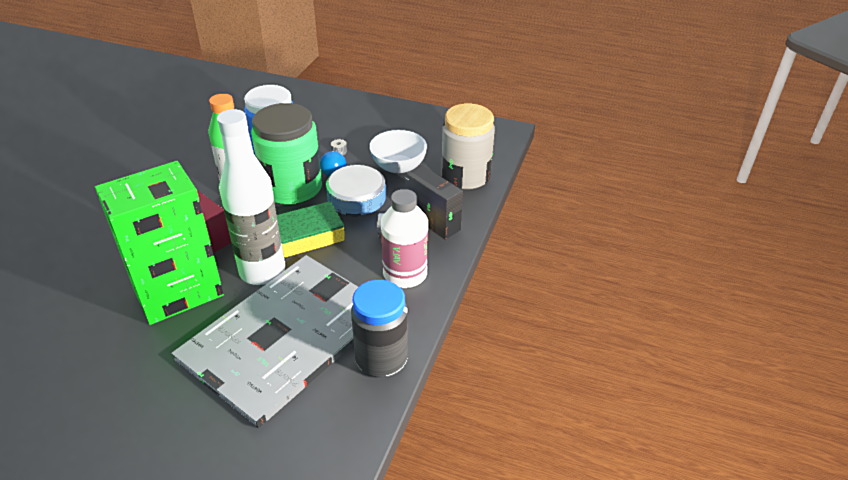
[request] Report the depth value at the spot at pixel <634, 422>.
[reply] 1.470 m
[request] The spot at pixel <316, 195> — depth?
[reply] 1.036 m
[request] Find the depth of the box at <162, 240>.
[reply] 0.783 m
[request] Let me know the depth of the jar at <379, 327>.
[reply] 0.730 m
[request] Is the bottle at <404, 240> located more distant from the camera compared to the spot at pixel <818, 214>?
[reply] no
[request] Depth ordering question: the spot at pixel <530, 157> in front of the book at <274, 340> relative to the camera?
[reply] no
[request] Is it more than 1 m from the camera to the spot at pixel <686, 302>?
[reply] yes
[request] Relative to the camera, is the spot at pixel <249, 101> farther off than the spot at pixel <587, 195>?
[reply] no
